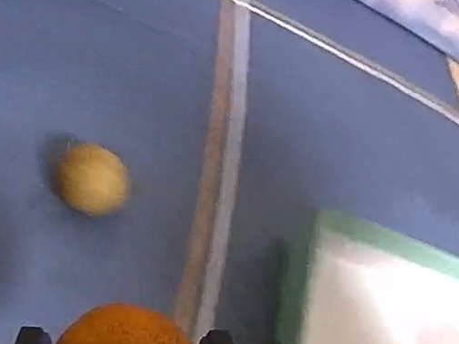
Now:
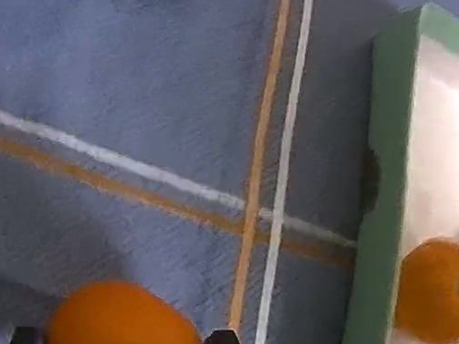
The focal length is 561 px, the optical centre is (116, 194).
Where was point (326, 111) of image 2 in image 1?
[239, 312]
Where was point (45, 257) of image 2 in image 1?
out of view
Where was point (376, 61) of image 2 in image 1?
[287, 259]
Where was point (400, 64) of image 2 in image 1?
[303, 267]
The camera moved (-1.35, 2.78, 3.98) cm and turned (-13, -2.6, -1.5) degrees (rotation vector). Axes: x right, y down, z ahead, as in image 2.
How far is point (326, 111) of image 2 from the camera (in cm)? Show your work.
In image 1: (239, 312)
Lens distortion: too large to triangulate
Depth ≈ 18.5 cm
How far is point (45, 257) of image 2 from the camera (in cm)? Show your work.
In image 1: out of view, so can't triangulate
Depth ≈ 14.7 cm
